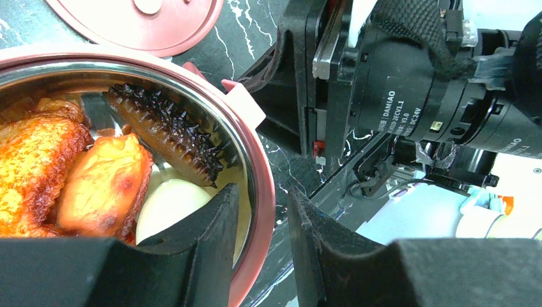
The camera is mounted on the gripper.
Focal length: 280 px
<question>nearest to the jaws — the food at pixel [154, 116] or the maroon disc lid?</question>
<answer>The food.</answer>
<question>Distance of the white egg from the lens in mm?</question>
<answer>149 millimetres.</answer>
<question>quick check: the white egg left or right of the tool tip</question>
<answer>Left.</answer>
